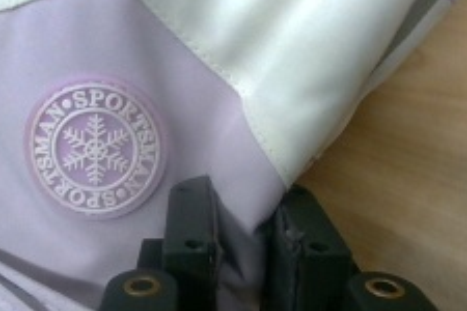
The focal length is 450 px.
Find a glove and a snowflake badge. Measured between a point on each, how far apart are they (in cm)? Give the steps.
Glove: pixel (158, 67), depth: about 9.3 cm
Snowflake badge: pixel (96, 156), depth: about 9.3 cm
Difference in the image plane: about 2.2 cm
Depth difference = 9.3 - 9.3 = 0.0 cm
Total distance = sqrt(difference in the image plane^2 + depth difference^2) = sqrt(2.2^2 + 0.0^2) = 2.2 cm
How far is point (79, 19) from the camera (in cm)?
8.9
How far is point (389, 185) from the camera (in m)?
0.159
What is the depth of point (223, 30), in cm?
9.2
